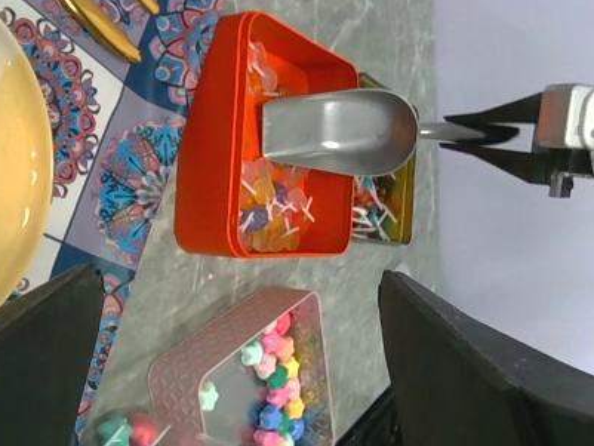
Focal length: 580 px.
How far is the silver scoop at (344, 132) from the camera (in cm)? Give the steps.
Physical span ≈ 18.9 cm
Edge pixels: (262, 132), (479, 132)
Span in the image = 479 − 262 = 217 px
Depth = focal length × physical span / span in the image = 580 × 18.9 / 217 = 50.5 cm
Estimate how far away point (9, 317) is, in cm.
10.4
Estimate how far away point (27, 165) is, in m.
0.326
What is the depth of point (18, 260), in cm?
32.2
